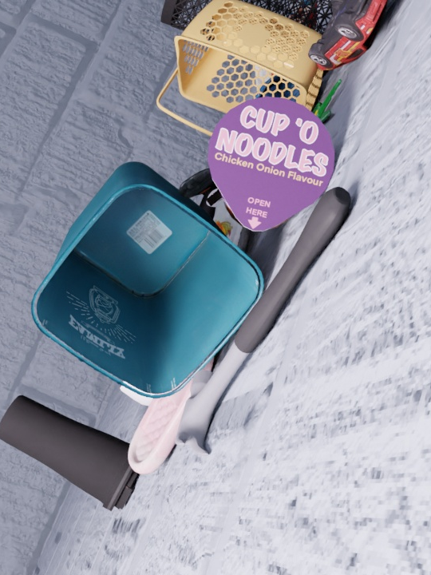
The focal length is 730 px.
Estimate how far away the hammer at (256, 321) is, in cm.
65.9
